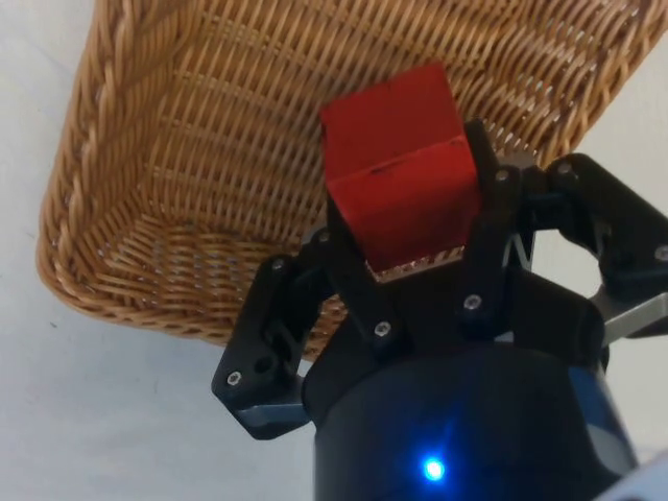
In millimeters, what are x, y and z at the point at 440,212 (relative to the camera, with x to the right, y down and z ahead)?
(31, -14, 185)

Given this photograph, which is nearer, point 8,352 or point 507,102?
point 507,102

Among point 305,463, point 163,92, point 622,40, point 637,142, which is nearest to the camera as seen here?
point 622,40

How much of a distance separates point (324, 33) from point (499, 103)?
0.273ft

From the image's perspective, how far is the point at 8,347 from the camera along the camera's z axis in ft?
1.276

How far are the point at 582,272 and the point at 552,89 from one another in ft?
0.590

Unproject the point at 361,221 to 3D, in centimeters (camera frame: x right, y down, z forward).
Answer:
(0.7, -1.2, 18.6)

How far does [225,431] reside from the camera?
0.481m

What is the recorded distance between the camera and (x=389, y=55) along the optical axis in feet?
0.918

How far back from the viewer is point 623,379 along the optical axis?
0.508m

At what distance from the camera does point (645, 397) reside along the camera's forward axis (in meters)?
0.528

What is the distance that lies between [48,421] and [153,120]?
0.263m

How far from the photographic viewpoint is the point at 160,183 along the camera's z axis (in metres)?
0.305

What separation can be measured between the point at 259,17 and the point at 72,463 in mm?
374

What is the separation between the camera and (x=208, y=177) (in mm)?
306

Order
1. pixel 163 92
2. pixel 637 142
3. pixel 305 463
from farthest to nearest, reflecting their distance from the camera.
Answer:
pixel 305 463, pixel 637 142, pixel 163 92

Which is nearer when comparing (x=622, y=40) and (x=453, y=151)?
(x=453, y=151)

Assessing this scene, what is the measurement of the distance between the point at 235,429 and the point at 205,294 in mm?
201

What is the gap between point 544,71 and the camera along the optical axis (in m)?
0.266

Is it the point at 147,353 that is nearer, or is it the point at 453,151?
the point at 453,151

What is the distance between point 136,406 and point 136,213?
0.618 ft

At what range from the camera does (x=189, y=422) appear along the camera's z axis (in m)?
0.467

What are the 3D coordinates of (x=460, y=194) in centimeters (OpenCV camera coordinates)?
(3.5, -1.9, 18.1)
